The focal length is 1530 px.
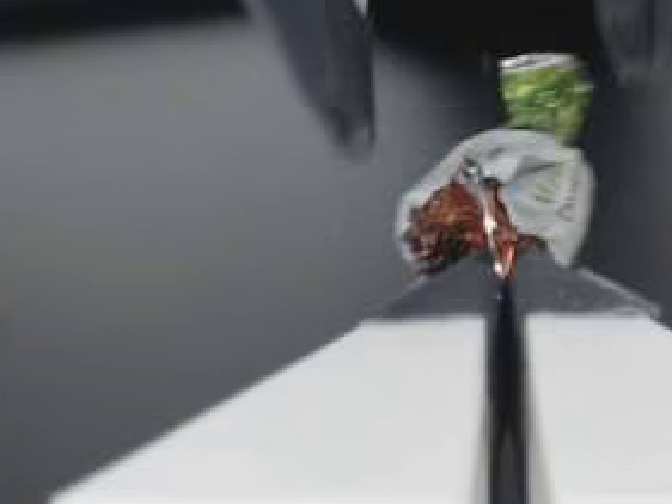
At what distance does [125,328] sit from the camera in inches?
19.05

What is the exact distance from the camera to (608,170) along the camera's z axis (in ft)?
1.626

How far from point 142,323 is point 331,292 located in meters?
0.059

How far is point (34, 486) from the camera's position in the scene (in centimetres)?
43.8

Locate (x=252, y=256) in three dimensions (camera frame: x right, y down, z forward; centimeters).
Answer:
(-2.7, 0.1, 49.9)

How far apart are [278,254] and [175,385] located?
2.44 inches

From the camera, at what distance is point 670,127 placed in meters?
0.507

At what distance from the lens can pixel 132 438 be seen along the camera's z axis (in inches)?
17.52

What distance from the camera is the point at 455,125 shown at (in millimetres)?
534

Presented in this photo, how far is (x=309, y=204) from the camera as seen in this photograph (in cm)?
51.5

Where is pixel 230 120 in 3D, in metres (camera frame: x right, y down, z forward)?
(-0.038, -0.048, 0.565)

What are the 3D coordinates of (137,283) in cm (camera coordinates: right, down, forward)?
(-6.3, 1.0, 50.1)

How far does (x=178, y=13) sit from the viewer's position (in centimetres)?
63.6

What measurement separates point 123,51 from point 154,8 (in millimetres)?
33

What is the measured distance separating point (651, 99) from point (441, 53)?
89 mm

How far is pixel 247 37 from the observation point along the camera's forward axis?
61.0 cm

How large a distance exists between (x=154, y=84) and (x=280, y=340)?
0.549ft
